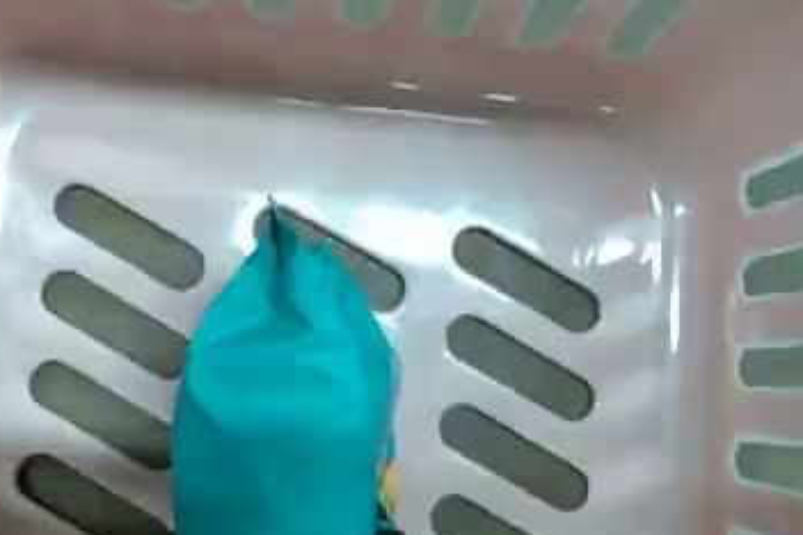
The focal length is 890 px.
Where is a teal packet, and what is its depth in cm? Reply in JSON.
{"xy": [266, 508], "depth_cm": 12.7}
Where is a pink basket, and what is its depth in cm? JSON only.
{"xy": [92, 117], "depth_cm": 18.2}
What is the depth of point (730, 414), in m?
0.164
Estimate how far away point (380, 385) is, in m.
0.137
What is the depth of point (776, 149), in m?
0.157
